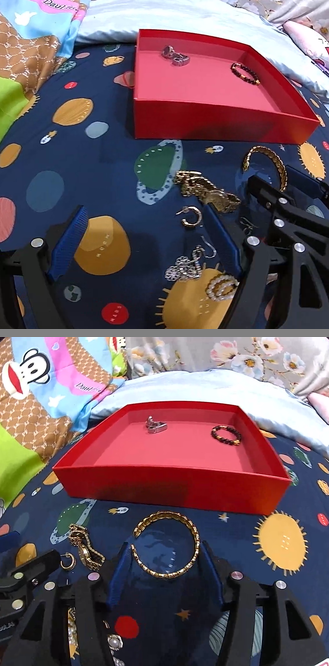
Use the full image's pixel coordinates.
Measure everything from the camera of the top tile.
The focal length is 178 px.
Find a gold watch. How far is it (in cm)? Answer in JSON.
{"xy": [204, 190], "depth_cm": 13.9}
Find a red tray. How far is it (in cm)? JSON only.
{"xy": [201, 119], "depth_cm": 15.3}
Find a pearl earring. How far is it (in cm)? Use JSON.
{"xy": [220, 285], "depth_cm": 10.2}
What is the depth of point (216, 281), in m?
0.10
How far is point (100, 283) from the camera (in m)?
0.10
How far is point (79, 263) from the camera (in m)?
0.11
